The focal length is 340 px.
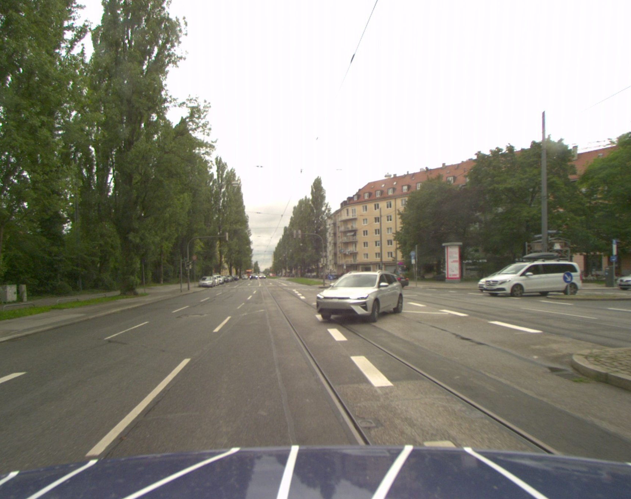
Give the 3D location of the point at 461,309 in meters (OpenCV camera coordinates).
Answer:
(5.60, 2.35, 13.24)

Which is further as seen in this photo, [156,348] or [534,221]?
[534,221]

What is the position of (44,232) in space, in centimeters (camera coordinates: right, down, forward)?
(-2054, -128, 2436)

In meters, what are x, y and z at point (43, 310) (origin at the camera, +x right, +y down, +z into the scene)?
(-13.58, 3.04, 15.71)

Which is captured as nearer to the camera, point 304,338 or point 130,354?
point 130,354

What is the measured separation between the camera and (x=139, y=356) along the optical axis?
6.73 metres

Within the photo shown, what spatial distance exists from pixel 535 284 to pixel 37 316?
24168mm

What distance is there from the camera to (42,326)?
11.2 m

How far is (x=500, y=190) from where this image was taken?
1510 inches

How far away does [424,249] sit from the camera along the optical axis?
45.2 m

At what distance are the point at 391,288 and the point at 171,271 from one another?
46.3 meters

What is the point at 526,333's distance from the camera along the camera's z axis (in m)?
8.38

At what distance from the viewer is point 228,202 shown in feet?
197

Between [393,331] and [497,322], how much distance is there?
3.33 meters

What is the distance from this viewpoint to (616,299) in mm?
16192

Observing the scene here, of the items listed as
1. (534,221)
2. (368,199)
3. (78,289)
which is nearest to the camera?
(78,289)

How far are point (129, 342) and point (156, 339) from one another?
65 cm

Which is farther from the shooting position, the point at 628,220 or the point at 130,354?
the point at 628,220

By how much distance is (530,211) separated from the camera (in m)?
35.7

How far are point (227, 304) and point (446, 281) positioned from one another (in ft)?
87.4

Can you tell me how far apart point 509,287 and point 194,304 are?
17.3 m

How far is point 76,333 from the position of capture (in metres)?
10.4

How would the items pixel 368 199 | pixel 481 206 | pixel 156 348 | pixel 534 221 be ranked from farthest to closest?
pixel 368 199 > pixel 481 206 > pixel 534 221 > pixel 156 348
